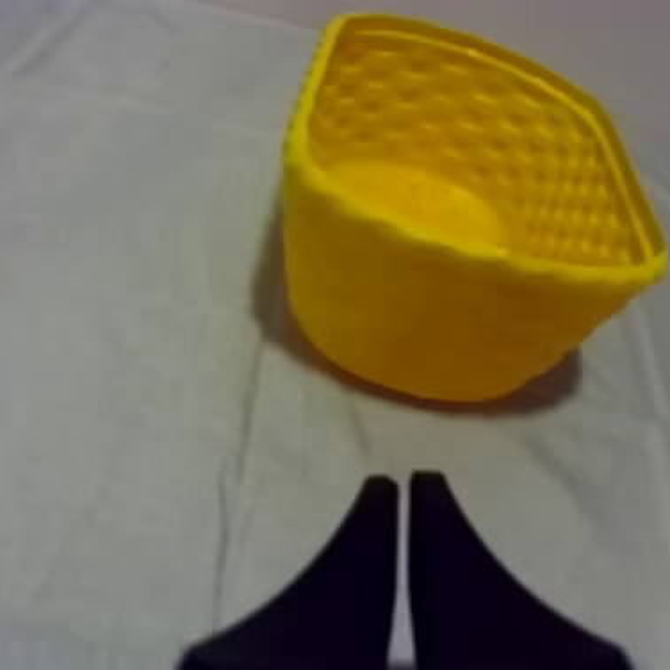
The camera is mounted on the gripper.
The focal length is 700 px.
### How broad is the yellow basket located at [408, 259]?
Somewhere near 150 millimetres.

